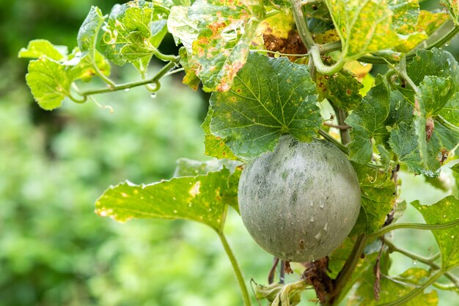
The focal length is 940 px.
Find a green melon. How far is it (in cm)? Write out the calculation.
Location: (299, 198)
Endpoints: (262, 247), (339, 150)
Size in pixels = √((339 − 262)² + (247 − 150)²) = 124 px
Real size ≈ 12.1 cm
Depth = focal length × real size ÷ size in pixels = 940 × 12.1 ÷ 124 = 91.7 cm
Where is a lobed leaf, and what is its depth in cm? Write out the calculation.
Location: (176, 196)
Endpoints: (95, 206), (236, 189)
Size in pixels = √((236 − 95)² + (206 − 189)²) = 142 px
Real size ≈ 17.4 cm
Depth = focal length × real size ÷ size in pixels = 940 × 17.4 ÷ 142 = 115.2 cm
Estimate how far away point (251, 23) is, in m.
0.890
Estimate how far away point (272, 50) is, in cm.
100.0
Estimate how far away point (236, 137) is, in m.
0.928
